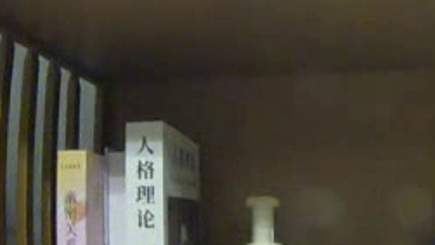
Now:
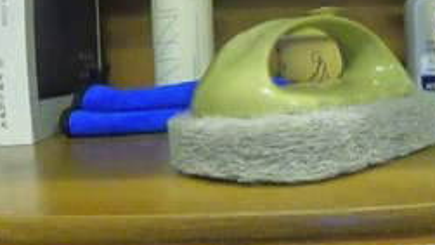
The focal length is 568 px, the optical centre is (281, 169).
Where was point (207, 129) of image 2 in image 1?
out of view
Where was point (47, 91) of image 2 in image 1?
out of view
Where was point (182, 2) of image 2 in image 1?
out of view
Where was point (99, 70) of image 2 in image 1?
out of view
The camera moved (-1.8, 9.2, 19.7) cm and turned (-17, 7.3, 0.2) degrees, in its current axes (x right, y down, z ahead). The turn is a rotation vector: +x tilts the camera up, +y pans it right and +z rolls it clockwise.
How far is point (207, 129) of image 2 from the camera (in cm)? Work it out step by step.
In image 1: out of view, so can't triangulate
Estimated depth ≈ 18.4 cm
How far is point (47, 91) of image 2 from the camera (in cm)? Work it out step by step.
In image 1: out of view, so can't triangulate
Estimated depth ≈ 32.1 cm
